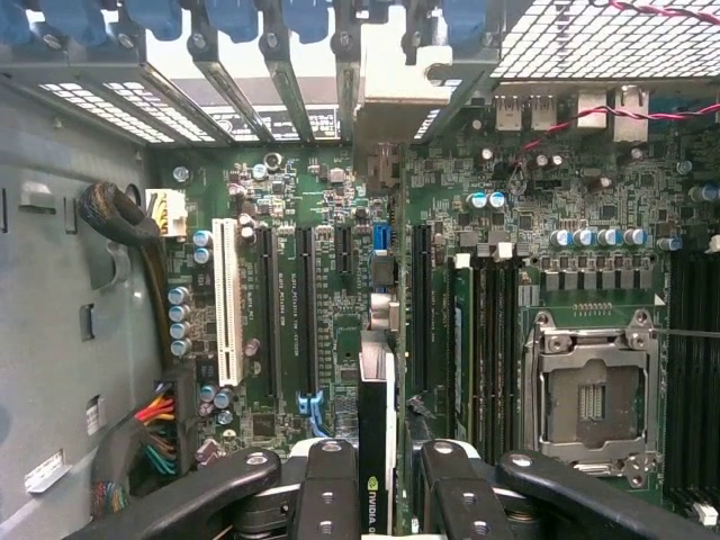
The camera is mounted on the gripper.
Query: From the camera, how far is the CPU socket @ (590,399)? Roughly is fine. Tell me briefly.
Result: From the viewpoint of this photo, the CPU socket @ (590,399) is 24 centimeters away.
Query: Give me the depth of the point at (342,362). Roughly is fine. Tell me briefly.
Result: The distance between the lens and the point at (342,362) is 24 centimeters.
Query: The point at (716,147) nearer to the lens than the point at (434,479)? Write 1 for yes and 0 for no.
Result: 0
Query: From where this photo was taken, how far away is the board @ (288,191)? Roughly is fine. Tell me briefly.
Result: Looking through the camera, the board @ (288,191) is about 24 centimeters away.
